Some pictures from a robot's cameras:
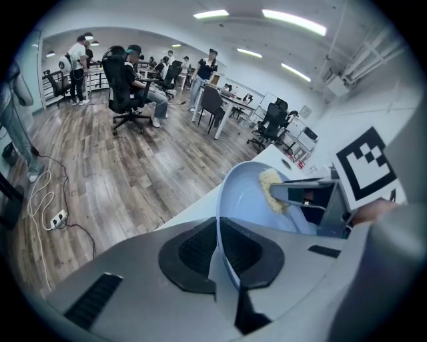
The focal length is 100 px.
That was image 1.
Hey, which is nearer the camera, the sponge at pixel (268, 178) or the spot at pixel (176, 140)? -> the sponge at pixel (268, 178)
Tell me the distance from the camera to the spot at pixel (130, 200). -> 0.67 metres
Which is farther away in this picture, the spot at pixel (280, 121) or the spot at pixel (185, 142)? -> the spot at pixel (280, 121)
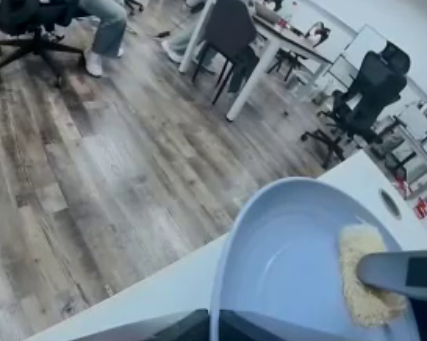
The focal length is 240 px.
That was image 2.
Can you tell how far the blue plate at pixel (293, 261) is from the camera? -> 0.15 metres
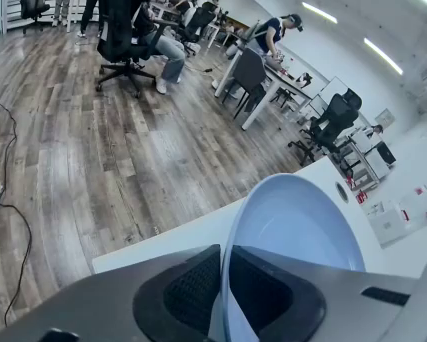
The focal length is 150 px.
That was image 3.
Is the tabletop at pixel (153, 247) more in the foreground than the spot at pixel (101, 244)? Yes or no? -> yes
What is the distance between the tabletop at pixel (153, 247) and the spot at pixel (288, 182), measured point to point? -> 0.15 metres
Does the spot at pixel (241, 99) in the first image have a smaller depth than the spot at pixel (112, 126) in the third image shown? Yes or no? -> no
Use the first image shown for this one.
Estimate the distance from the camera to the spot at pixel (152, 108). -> 1.78 metres
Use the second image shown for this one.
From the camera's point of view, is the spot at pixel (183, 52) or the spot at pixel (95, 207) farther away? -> the spot at pixel (183, 52)
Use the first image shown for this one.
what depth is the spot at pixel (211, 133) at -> 1.97 metres
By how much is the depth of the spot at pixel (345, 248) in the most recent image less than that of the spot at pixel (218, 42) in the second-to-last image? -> 1.55 metres
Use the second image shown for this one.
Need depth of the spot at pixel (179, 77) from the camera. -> 2.02 metres
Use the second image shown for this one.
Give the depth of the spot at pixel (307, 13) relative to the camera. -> 4.67 metres
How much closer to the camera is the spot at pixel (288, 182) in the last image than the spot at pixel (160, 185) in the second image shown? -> 0.98 metres
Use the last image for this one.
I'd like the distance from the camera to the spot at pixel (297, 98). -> 4.30 metres
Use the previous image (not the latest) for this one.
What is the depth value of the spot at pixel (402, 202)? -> 0.41 metres
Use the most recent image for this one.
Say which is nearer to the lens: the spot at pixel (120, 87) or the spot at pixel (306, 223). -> the spot at pixel (306, 223)
